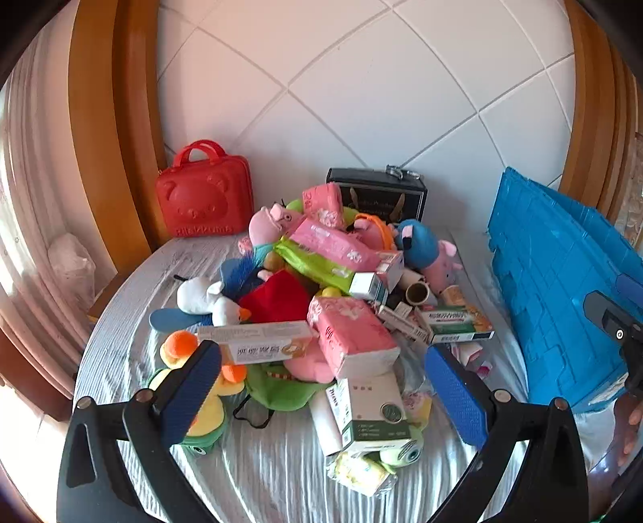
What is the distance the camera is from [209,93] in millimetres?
562

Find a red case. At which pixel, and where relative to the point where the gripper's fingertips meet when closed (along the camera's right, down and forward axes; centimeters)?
[204,201], offset (-32.8, -23.3, 49.2)

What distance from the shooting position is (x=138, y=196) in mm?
670

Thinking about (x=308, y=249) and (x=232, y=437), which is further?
(x=308, y=249)

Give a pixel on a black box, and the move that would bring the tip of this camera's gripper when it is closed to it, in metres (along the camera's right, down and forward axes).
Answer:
(378, 195), offset (0.154, -0.239, 0.497)

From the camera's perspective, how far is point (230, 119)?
0.625m

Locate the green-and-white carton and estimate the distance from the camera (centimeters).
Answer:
(368, 414), 24.8 centimeters

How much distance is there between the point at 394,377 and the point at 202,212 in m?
0.636

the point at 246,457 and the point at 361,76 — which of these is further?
the point at 361,76

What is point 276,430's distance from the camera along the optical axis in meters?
0.316

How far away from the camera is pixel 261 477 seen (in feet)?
0.830

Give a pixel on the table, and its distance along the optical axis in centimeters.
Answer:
[133,290], 53.4 centimeters

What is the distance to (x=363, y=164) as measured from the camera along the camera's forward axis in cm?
70.5

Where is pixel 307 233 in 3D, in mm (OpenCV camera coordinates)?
(-25, -72, 455)

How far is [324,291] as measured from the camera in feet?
1.283

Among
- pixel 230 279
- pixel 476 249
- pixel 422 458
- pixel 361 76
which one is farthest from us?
pixel 476 249

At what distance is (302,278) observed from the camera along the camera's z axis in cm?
42.2

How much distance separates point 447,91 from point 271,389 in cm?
86.6

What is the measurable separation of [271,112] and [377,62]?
0.350 metres

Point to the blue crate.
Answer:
[559, 306]

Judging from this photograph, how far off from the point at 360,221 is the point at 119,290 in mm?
675

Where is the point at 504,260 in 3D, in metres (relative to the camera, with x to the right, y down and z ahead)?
(0.439, -0.028, 0.471)
